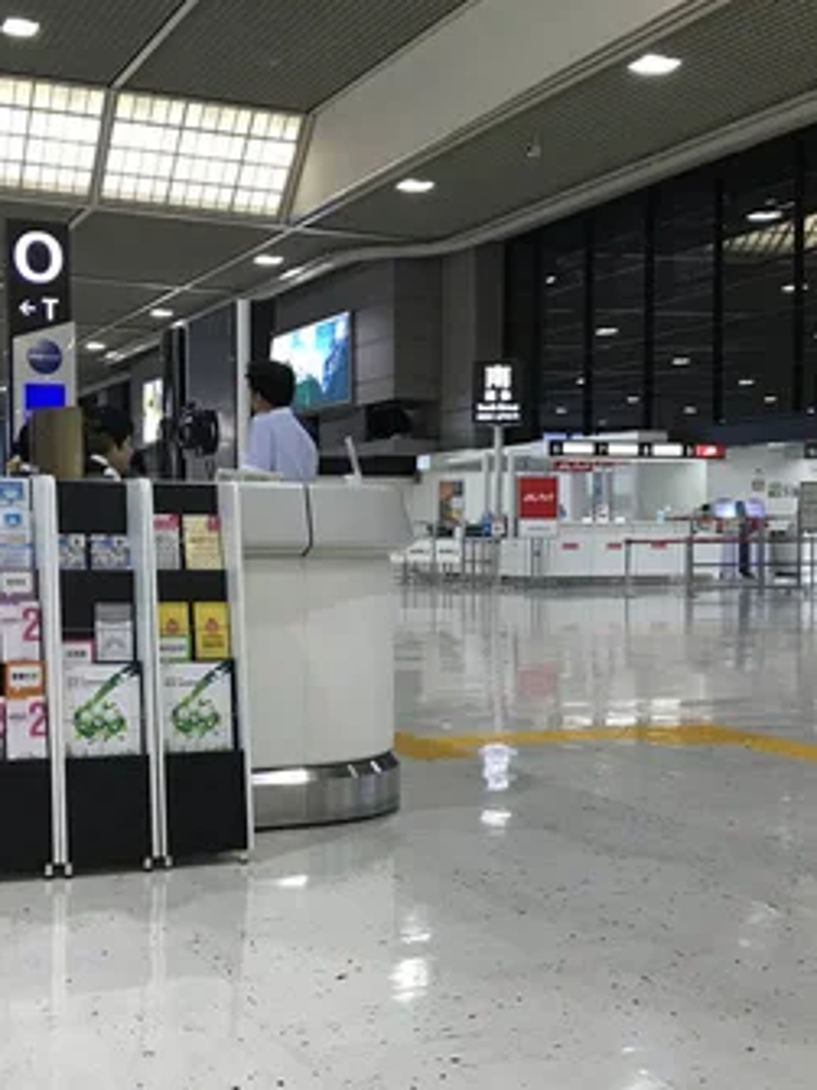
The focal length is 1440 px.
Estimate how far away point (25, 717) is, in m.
3.852
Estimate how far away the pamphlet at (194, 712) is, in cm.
405.9
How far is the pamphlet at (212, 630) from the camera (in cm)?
409.8
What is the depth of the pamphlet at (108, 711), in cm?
392.6
